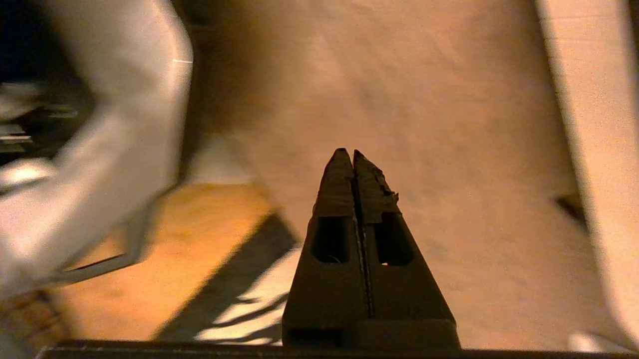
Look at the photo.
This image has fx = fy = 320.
Would you say the spot at (285, 96) is behind the spot at (256, 288), depth-wise, from the camera's view?
A: Yes
B: No
B
Looking at this photo, is the spot at (539, 295) farther from the camera than the spot at (176, 163)?
A: No
B: Yes
B
Out of the spot at (101, 319) and the spot at (221, 72), which one is the farther away?
A: the spot at (101, 319)
B: the spot at (221, 72)
A
Give me the range from the camera to the spot at (321, 158).
A: 55.7 centimetres
B: 11.7 centimetres
C: 25.6 centimetres
D: 5.4 centimetres
A
how far is the spot at (256, 288) from the spot at (101, 319) in real life
A: 23.6 centimetres
B: 42.3 centimetres
B
Please compute the straight-line distance between the spot at (285, 96) and the spot at (176, 163).
A: 11.2 centimetres
B: 24.2 centimetres
B
